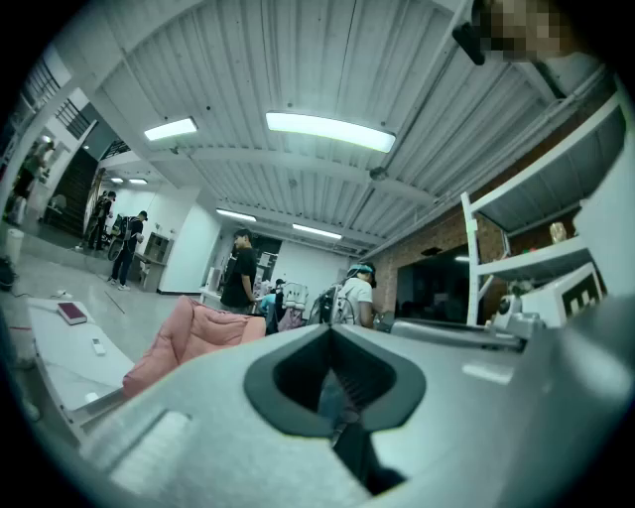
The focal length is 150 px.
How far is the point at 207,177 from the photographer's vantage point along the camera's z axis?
2641 millimetres

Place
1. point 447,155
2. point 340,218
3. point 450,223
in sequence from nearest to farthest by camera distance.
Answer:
point 447,155
point 450,223
point 340,218

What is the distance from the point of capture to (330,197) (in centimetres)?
280.1

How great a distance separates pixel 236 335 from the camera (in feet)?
2.792

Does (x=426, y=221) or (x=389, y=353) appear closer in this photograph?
(x=389, y=353)

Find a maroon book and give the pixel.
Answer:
(70, 312)

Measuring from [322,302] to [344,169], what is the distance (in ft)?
5.701

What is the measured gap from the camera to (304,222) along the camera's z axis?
12.571 feet

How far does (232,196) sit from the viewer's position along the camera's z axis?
340.1cm

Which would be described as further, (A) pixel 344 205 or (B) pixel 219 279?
(A) pixel 344 205

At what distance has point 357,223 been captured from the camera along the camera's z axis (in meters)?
3.518

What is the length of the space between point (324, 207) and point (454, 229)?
241.9cm

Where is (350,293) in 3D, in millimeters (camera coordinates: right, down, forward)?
(212, 300, 1054)

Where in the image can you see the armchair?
(197, 333)

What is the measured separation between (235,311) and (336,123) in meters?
2.053

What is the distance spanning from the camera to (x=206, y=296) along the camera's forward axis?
161.8cm

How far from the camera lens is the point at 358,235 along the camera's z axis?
3.860m

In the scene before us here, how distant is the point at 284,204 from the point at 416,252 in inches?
115.73

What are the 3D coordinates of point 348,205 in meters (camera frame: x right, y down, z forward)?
(0.549, -0.930, 2.924)
